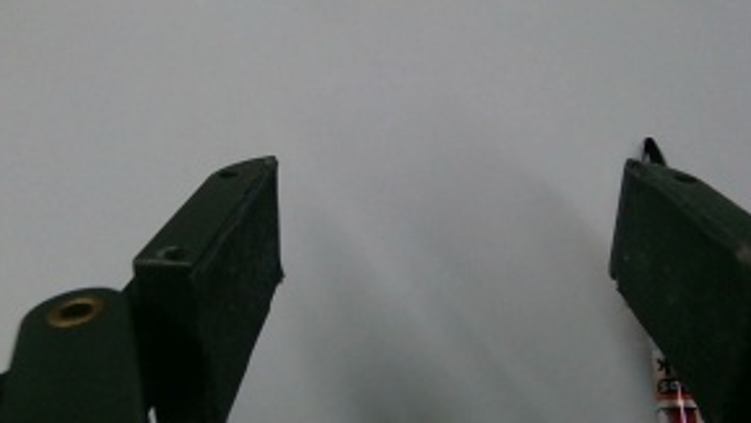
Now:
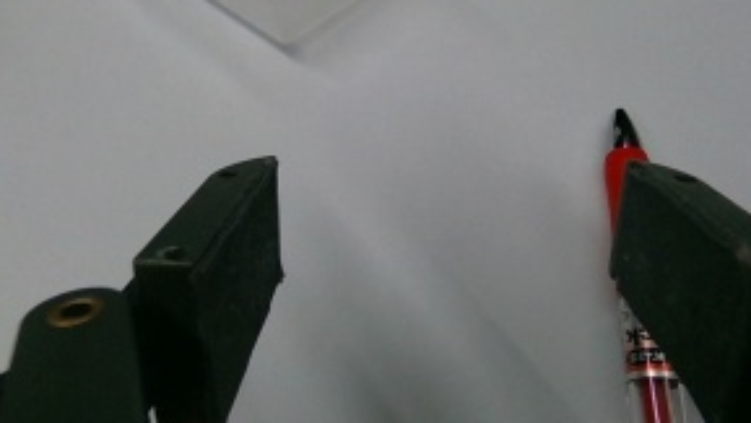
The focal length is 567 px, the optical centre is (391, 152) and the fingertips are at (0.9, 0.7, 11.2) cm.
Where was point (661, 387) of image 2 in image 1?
[692, 417]
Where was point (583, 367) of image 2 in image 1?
[597, 388]
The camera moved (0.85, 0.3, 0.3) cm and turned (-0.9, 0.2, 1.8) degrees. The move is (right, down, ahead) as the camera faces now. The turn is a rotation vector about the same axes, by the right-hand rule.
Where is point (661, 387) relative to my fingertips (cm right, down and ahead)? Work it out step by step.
In image 1: (692, 417)
Lens distortion: small
With the camera's turn undone = (692, 417) rotated by (0.9, -0.2, -1.8) degrees = (695, 396)
Parallax in x = 695 - 661 = 34 px
Pixels from centre = 695 - 391 = 304 px
Depth = (focal length · move right - pixels from centre · move ahead) / parallax = (567 · 0.85 - 304 · 0.3) / 34 = (481.95 - 91.2) / 34 = 390.75 / 34 = 11.5 cm
Right of the camera = (x - centre x) · depth / focal length = (661 - 391) · 11.5 / 567 = 5.5 cm
Down from the camera = (y - centre y) · depth / focal length = (387 - 152) · 11.5 / 567 = 4.8 cm
Offset = (right, down, depth) - fingertips = (5.5, 4.8, 11.5) - (0.9, 0.7, 11.2) = (4.6, 4.1, 0.3) cm
Would the fingertips close on that exact spot? no
